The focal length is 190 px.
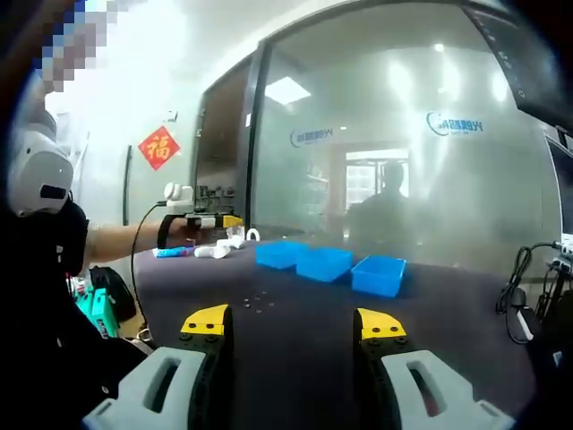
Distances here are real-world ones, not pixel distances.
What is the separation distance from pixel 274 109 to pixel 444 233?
3.444 feet

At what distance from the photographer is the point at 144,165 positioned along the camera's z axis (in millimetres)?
1279

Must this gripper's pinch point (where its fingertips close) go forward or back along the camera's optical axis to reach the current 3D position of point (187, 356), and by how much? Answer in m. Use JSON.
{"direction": "back", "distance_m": 0.077}

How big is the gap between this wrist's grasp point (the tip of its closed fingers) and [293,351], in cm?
14.5

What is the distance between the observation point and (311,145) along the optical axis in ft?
2.747

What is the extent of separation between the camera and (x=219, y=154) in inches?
61.15

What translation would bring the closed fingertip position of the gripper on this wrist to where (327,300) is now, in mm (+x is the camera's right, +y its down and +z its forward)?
(52, 109, 239)

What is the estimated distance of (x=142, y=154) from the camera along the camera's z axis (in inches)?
49.01

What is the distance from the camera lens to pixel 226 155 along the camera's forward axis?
1509 mm

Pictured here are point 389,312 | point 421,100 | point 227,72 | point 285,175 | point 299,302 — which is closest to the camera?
point 389,312

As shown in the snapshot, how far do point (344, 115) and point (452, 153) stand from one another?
48.1 centimetres

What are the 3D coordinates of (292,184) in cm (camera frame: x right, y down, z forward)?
(-2.1, -18.0, 91.6)

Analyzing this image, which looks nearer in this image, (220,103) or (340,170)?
(340,170)

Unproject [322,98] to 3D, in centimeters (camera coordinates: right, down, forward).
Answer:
(12.6, -59.5, 77.5)

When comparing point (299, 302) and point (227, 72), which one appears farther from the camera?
point (227, 72)

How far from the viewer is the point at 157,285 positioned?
1.137ft

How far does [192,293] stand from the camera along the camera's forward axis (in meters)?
0.347

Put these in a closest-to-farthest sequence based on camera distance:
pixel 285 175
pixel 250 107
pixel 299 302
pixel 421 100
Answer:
pixel 299 302 < pixel 421 100 < pixel 285 175 < pixel 250 107

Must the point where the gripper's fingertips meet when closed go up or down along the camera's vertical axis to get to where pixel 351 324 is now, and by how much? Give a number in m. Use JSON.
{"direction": "down", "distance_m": 0.117}

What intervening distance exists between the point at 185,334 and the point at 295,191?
0.867 m

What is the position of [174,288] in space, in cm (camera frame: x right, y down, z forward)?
(-28.1, 15.6, 34.9)

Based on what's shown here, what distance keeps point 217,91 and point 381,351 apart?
2190mm

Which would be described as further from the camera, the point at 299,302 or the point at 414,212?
the point at 414,212

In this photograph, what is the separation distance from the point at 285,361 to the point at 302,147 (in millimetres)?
860

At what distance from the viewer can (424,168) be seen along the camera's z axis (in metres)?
0.550

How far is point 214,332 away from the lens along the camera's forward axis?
72 millimetres

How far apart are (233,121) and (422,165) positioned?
143.6 centimetres
